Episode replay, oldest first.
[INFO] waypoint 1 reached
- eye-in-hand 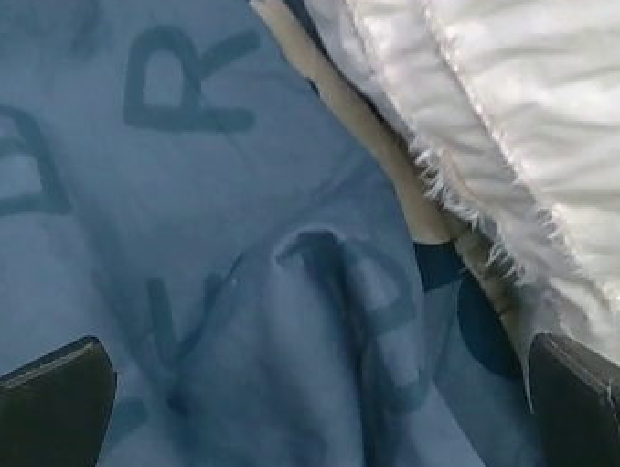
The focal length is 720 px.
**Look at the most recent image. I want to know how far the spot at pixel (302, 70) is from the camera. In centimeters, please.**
32.3

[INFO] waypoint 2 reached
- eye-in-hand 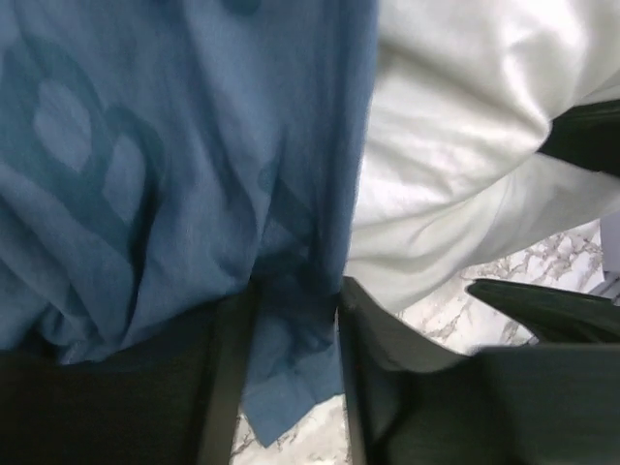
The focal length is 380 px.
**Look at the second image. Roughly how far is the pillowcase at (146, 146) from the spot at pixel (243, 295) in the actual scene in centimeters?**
5.2

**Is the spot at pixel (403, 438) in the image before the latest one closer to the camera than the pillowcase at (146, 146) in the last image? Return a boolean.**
false

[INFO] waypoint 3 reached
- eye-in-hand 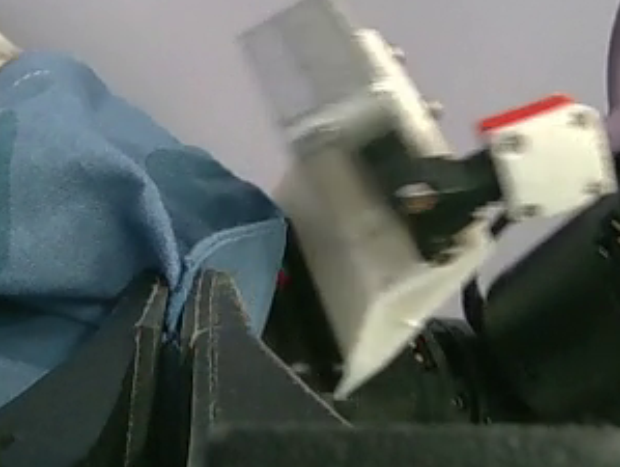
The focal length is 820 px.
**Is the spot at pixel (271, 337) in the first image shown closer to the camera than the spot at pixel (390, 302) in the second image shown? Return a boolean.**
false

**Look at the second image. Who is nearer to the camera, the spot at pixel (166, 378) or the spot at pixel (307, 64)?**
spot at pixel (166, 378)

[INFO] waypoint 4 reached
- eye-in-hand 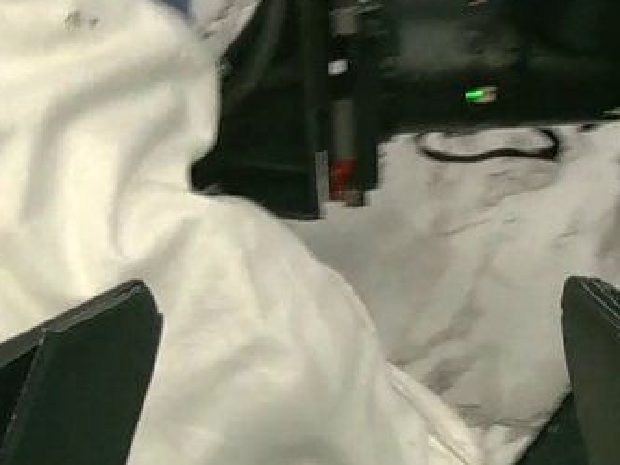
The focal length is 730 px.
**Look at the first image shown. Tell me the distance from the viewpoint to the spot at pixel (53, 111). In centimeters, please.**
28.3

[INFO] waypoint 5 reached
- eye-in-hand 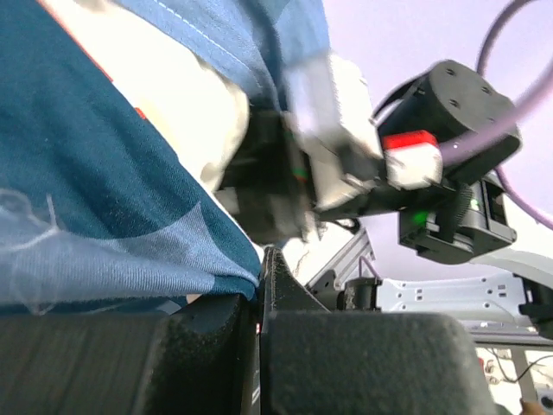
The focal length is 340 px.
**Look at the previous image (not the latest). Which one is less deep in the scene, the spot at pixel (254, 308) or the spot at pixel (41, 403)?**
spot at pixel (41, 403)

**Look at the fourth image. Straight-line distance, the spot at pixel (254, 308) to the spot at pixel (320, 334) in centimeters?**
2.2

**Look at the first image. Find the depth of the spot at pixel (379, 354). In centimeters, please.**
21.5

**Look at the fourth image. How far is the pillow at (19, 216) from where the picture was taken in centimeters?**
19.2

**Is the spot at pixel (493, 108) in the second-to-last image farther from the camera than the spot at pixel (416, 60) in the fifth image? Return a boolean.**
false

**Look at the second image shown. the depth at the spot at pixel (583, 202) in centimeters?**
19.1

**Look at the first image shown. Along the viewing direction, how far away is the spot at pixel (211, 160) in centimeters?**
29.9

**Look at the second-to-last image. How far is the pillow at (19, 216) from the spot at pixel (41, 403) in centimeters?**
10.0

